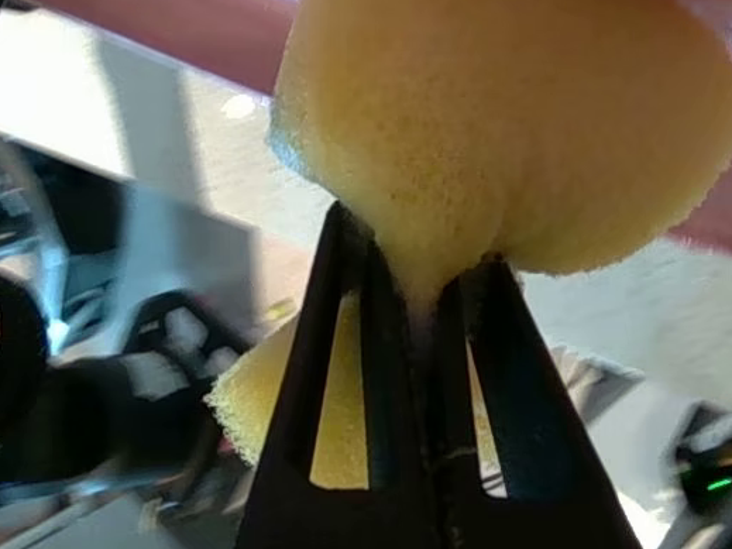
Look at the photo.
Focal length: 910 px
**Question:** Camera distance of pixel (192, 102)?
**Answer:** 55.2 cm

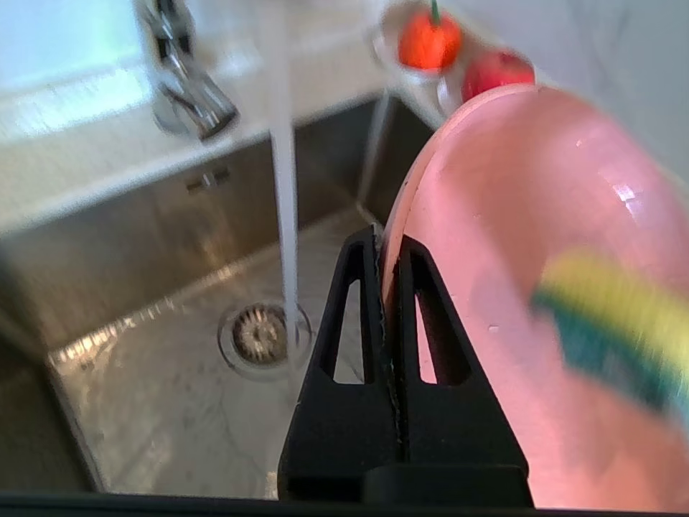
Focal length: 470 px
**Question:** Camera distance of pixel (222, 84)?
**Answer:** 53.0 cm

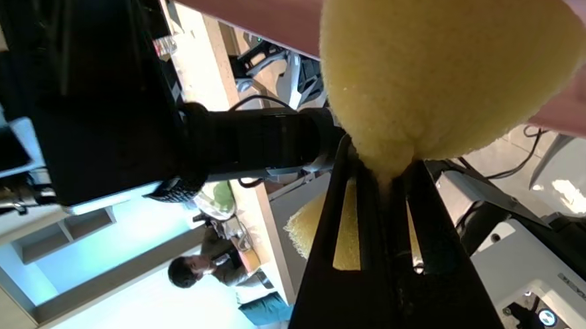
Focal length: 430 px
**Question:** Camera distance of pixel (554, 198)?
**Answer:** 120.9 cm

